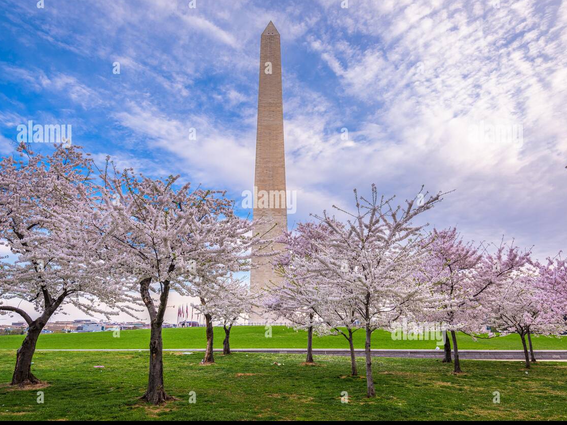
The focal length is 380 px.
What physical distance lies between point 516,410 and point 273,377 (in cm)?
864

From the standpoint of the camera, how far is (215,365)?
19286 mm

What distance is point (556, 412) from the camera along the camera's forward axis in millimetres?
10673

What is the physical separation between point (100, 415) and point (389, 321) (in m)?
9.27

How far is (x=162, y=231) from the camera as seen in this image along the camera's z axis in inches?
375

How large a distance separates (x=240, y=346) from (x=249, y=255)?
21.3m

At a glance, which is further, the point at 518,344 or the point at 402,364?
the point at 518,344

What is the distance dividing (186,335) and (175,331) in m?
4.83

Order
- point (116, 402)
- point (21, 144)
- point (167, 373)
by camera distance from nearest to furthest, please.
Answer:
point (116, 402), point (21, 144), point (167, 373)

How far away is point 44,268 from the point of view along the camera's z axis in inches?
514

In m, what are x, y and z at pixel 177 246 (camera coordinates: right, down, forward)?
(-3.04, 0.97, 10.64)

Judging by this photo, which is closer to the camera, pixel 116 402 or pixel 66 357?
pixel 116 402

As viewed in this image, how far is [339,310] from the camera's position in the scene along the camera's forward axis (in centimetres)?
1452

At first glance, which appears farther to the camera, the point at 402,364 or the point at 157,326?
the point at 402,364

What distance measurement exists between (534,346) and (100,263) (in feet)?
119

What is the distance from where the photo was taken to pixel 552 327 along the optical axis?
22.7 meters

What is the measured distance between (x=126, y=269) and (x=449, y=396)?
1087 cm

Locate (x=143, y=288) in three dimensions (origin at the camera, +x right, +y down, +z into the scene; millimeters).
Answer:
(-4273, 2322, 11308)

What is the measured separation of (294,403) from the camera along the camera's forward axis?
430 inches

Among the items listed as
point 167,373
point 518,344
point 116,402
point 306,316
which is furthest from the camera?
point 518,344

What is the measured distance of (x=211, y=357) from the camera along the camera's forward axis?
2024 cm

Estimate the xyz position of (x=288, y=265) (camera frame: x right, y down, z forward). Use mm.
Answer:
(280, 3103, 22116)

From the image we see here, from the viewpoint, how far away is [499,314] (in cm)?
2082
